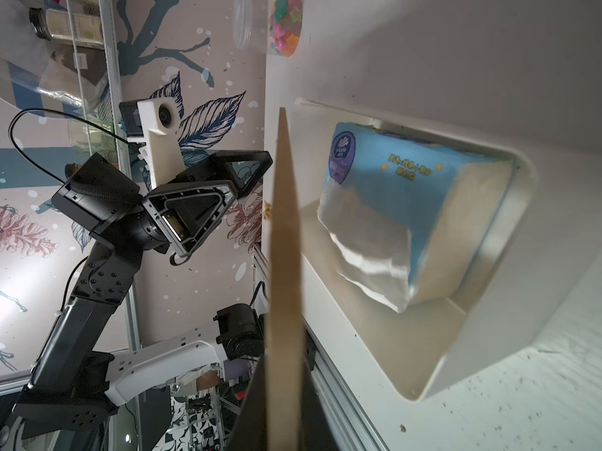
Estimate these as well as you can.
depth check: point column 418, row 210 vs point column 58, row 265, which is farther Point column 58, row 265 is deeper.
